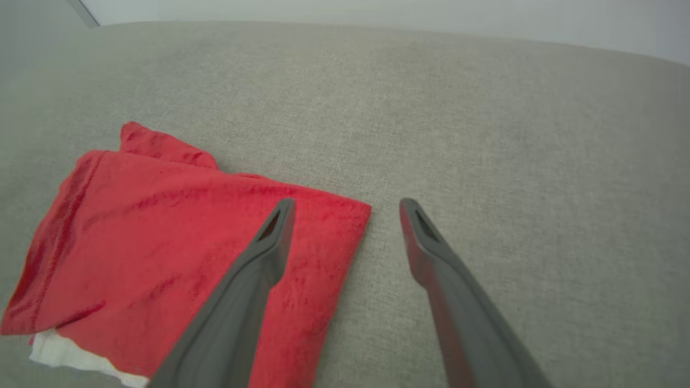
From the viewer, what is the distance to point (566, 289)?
160 millimetres

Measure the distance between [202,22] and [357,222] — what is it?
0.479 metres

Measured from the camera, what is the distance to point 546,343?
0.485 feet

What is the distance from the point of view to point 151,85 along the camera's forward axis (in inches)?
12.48

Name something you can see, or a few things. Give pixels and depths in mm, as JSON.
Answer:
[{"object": "garment", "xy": [178, 242], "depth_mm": 174}]

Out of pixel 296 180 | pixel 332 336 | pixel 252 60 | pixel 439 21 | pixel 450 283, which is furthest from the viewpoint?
pixel 439 21

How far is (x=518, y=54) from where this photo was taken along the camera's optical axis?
0.308 m

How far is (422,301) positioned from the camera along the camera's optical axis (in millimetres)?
164

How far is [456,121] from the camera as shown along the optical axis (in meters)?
0.238

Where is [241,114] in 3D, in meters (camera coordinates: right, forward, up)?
(-0.103, 0.267, 0.078)

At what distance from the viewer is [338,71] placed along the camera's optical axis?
0.984ft

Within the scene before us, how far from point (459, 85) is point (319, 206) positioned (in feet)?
0.657

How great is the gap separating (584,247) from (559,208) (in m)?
0.030

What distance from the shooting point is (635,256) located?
165 mm

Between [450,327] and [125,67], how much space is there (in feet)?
1.600

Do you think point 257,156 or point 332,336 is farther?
point 257,156

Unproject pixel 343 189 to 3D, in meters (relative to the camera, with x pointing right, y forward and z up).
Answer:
(0.000, 0.207, 0.002)

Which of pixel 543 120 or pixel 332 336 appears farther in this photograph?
pixel 543 120
